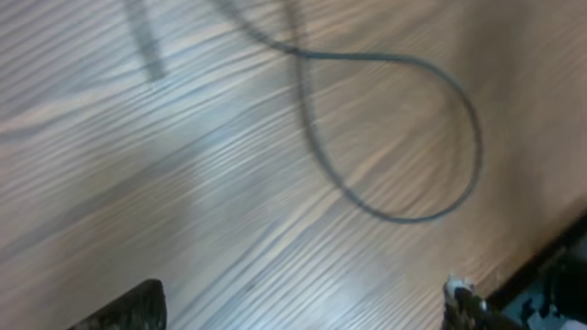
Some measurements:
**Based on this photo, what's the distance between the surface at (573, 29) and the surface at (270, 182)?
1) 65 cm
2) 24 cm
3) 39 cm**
3) 39 cm

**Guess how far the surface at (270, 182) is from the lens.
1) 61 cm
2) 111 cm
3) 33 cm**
3) 33 cm

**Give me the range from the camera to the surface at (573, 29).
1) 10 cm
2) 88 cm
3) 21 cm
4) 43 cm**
4) 43 cm

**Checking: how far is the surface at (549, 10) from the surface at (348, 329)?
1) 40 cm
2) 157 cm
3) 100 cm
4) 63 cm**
1) 40 cm

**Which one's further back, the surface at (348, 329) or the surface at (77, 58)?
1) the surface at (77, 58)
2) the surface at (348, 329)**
2) the surface at (348, 329)

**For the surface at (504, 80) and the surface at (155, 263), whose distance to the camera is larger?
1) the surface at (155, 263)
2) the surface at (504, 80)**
2) the surface at (504, 80)

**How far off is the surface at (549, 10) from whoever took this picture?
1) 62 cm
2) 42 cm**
2) 42 cm

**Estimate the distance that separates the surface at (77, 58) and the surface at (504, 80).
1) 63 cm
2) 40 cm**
2) 40 cm

